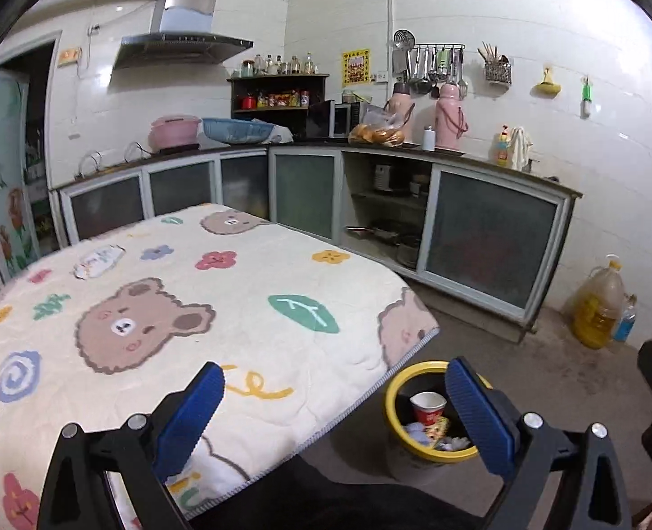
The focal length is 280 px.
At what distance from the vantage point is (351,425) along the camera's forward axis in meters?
0.738

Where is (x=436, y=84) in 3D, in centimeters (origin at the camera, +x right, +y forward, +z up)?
(67.9, 137.6, 115.4)

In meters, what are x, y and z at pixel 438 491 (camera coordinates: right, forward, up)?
(0.301, 0.509, -0.600)

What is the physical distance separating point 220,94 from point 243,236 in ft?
6.421

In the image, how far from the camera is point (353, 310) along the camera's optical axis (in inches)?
14.77

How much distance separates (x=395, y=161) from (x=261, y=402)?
154.5cm

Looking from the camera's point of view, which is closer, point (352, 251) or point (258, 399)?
point (258, 399)

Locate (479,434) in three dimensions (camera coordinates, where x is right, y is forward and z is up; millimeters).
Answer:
(51, 69, -56)

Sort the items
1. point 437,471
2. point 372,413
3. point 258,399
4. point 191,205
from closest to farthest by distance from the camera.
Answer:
point 258,399, point 437,471, point 372,413, point 191,205

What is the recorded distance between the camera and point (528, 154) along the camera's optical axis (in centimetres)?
103.8

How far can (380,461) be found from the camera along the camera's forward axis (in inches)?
24.37

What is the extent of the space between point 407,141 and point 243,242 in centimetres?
122.6

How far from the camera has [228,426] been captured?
20.2 centimetres

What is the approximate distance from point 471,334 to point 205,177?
1.699 m

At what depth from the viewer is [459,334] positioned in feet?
3.692

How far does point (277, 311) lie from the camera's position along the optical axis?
345 mm

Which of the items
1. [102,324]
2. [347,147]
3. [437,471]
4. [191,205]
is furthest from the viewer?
[191,205]

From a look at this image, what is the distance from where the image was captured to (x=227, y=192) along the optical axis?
168.9 centimetres

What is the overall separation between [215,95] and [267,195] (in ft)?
3.330

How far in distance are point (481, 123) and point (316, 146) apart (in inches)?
39.51

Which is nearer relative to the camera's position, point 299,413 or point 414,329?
point 299,413

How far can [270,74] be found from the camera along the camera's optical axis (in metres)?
1.891
